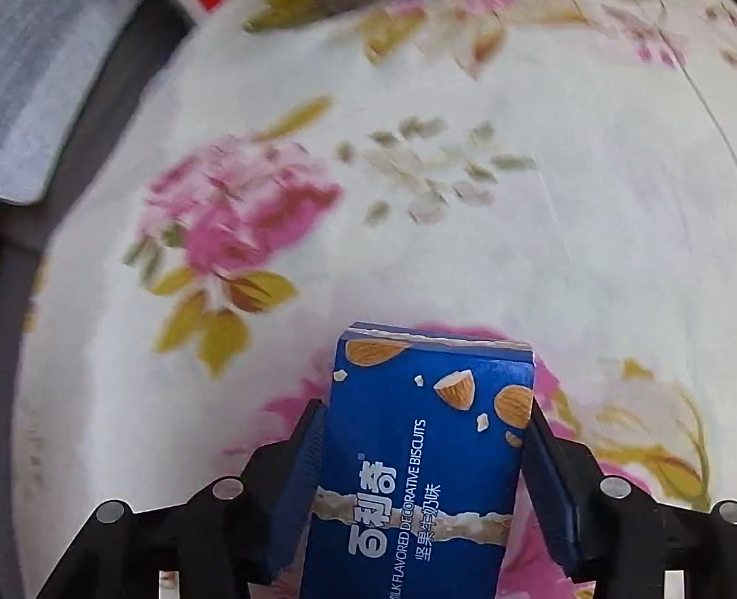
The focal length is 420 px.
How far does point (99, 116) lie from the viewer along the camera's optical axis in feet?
2.102

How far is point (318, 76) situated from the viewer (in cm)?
22.6

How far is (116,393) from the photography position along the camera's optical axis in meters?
0.202

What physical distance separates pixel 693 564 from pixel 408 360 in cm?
8.7

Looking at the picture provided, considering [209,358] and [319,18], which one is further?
[319,18]

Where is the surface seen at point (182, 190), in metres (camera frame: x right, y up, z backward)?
(-0.116, 0.066, -0.234)

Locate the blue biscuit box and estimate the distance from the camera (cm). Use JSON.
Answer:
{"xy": [416, 486], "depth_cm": 10.0}

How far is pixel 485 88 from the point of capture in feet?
0.589

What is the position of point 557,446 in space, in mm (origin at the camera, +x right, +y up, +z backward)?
(43, -34, -86)

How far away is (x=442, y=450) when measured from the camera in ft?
0.333

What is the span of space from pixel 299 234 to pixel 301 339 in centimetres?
4.9

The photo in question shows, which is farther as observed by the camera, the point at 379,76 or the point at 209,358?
the point at 379,76

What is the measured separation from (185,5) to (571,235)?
85.6 cm

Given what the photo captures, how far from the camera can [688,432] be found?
0.104m

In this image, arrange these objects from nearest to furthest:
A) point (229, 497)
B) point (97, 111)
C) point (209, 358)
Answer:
point (229, 497) < point (209, 358) < point (97, 111)

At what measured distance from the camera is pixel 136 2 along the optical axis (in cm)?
68.4

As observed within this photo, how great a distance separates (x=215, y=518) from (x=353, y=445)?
0.046 m

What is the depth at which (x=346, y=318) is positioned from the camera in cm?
16.5
